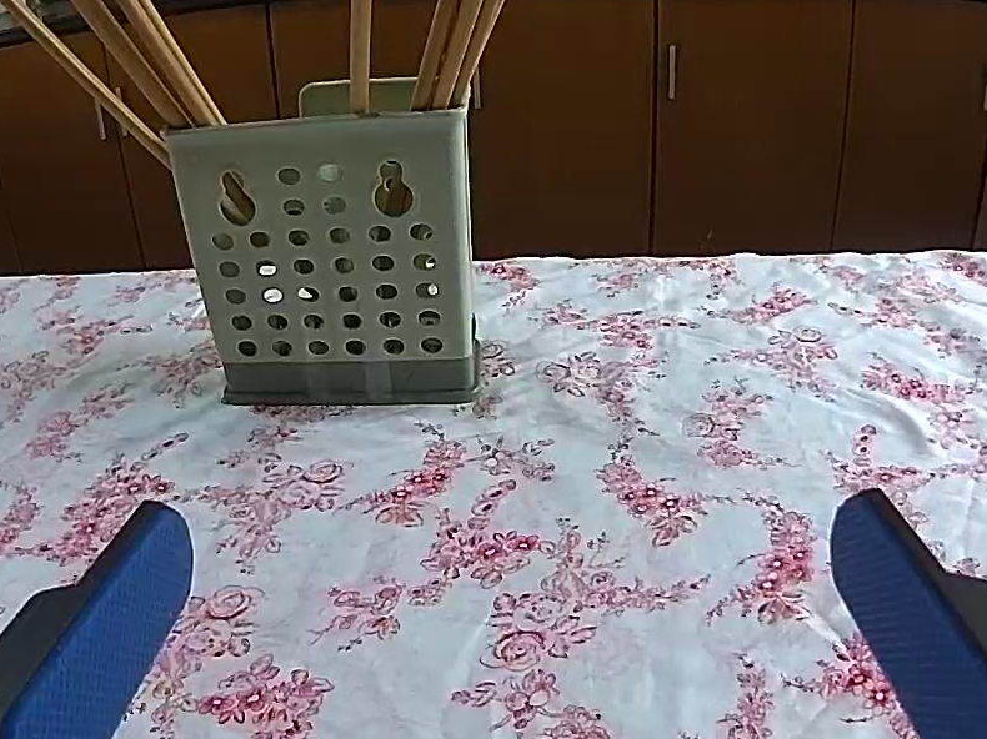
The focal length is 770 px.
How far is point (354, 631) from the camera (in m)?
0.239
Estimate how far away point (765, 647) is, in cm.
22.5
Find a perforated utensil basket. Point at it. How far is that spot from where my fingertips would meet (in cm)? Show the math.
Where the fingertips would meet: pixel (519, 495), depth ≈ 12.9 cm
Perforated utensil basket: pixel (330, 229), depth ≈ 32.2 cm
Forward = object depth − fingertip depth = 32.2 − 12.9 = 19.3 cm
Right of the fingertips ≈ -7.9 cm
Down from the fingertips ≈ -5.9 cm
Straight-line distance = √(forward² + right² + down²) = √(19.3² + (-7.9)² + (-5.9)²) = 21.7 cm
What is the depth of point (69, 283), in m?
0.487
